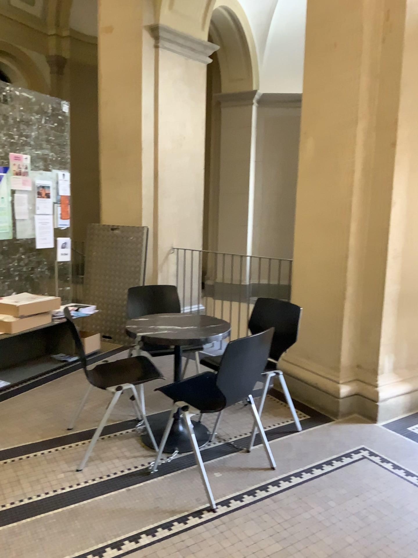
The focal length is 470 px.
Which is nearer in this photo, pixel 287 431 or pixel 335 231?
pixel 287 431

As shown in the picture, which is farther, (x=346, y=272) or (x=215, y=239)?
(x=215, y=239)

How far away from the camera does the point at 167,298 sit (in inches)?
144

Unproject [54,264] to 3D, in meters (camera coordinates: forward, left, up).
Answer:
(4.42, 1.47, 0.13)

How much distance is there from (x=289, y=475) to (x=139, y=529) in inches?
34.2

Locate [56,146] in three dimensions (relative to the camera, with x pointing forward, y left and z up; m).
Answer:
(4.34, 1.43, 1.22)

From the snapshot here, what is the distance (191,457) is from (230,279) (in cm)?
226

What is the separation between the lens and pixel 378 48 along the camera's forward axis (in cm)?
303

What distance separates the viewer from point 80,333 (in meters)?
4.45

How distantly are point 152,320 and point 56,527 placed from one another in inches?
52.4

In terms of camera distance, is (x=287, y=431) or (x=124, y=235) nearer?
(x=287, y=431)

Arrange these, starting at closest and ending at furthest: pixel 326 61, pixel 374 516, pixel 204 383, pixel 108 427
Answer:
pixel 374 516, pixel 204 383, pixel 108 427, pixel 326 61

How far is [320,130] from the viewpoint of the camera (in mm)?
3340

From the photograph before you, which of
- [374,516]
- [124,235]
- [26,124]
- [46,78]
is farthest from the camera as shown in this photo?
[124,235]

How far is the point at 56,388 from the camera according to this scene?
3.64 meters

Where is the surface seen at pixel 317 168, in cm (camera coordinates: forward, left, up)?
(338, -78, 79)

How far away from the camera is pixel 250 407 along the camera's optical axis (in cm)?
261

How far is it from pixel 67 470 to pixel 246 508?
970mm

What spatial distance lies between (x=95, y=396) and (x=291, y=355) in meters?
1.53

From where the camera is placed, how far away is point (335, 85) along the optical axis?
3227 millimetres

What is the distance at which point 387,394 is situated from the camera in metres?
3.26

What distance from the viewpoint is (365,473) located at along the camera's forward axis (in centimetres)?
255

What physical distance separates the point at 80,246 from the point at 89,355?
119 centimetres
